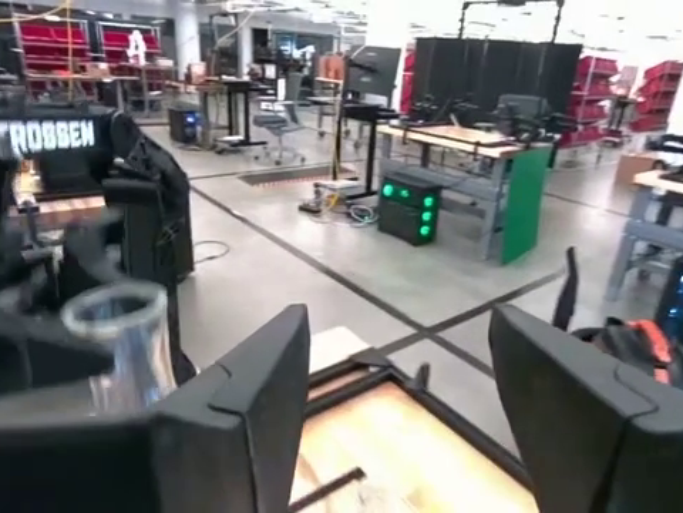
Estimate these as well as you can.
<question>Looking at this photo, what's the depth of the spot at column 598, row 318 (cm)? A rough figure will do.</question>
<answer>275 centimetres</answer>
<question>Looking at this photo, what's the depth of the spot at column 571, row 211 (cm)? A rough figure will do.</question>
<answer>454 centimetres</answer>
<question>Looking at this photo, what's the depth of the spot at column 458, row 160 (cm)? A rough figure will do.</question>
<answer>379 centimetres</answer>
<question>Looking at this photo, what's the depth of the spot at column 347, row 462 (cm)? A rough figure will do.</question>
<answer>65 centimetres</answer>
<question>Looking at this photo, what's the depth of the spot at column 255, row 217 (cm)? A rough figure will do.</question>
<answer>418 centimetres</answer>
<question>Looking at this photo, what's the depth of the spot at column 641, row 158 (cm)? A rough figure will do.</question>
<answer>478 centimetres</answer>
